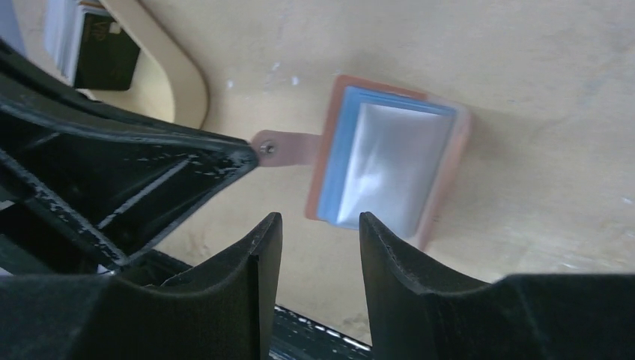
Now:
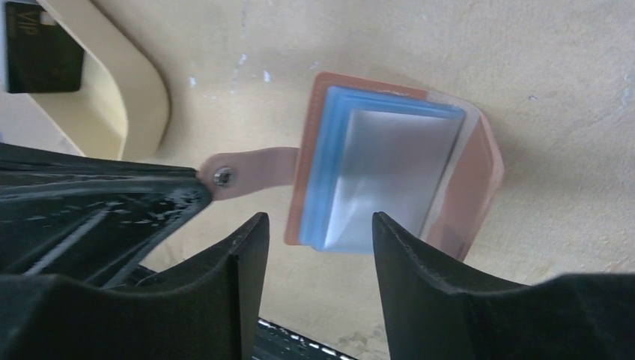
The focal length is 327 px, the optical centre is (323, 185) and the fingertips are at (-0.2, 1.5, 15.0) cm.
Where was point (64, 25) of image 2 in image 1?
[130, 31]
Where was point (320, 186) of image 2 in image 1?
[337, 167]
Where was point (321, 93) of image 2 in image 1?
[340, 90]
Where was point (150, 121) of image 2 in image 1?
[192, 115]
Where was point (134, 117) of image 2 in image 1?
[180, 110]
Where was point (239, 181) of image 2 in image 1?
[278, 154]
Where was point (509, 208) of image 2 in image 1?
[494, 195]
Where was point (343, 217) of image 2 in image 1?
[354, 196]
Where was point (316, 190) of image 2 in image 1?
[333, 170]
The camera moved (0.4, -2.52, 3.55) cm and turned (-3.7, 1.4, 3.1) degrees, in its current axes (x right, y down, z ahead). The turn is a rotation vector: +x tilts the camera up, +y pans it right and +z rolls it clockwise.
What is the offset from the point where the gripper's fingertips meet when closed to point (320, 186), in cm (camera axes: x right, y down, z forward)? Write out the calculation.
Same point in image 1: (337, 167)
Lens distortion: small
Without the rotation = (337, 167) rotated by (3.7, -1.4, -3.1) degrees = (327, 145)
Disparity in y = 145 - 186 = -41 px
Pixels from centre = 145 - 185 = -40 px
Depth = (focal length · move down - pixels from centre · move ahead) / disparity = (327 · (-2.52) - (-40) · 3.55) / (-41) = (-824.04 - (-142)) / (-41) = -682.04 / (-41) = 16.6 cm
Right of the camera = (x - centre x) · depth / focal length = (320 - 323) · 16.6 / 327 = -0.2 cm
Down from the camera = (y - centre y) · depth / focal length = (186 - 185) · 16.6 / 327 = 0.1 cm
From the fingertips = (right, down, depth) - fingertips = (-0.2, 0.1, 16.6) - (-0.2, 1.5, 15.0) = (0.0, -1.4, 1.6) cm
Is that point where the fingertips would close? no
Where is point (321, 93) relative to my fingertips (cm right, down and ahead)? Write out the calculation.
Same point in image 1: (340, 90)
Lens distortion: small
Without the rotation = (340, 90) rotated by (3.7, -1.4, -3.1) degrees = (326, 66)
Disparity in y = 66 - 93 = -27 px
Pixels from centre = 66 - 185 = -119 px
Depth = (focal length · move down - pixels from centre · move ahead) / disparity = (327 · (-2.52) - (-119) · 3.55) / (-27) = (-824.04 - (-422.45)) / (-27) = -401.59 / (-27) = 14.9 cm
Right of the camera = (x - centre x) · depth / focal length = (321 - 323) · 14.9 / 327 = -0.1 cm
Down from the camera = (y - centre y) · depth / focal length = (93 - 185) · 14.9 / 327 = -4.2 cm
From the fingertips = (right, down, depth) - fingertips = (-0.1, -4.2, 14.9) - (-0.2, 1.5, 15.0) = (0.1, -5.7, -0.1) cm
Is that point where the fingertips would close? no
